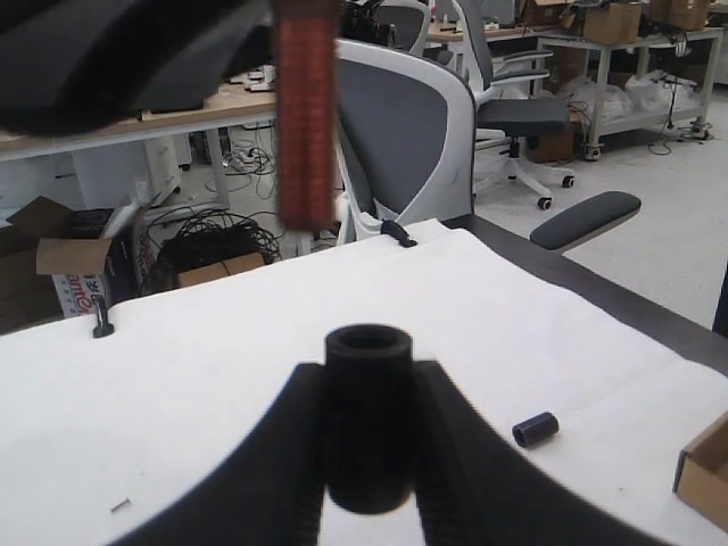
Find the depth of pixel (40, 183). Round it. ~123 inches.
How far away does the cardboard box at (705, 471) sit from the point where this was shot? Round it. ~15 inches.
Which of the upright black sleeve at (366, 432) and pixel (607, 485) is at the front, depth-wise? The upright black sleeve at (366, 432).
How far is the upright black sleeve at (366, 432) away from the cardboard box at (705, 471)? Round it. ~15 inches.
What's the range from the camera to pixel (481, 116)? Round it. ~117 inches.
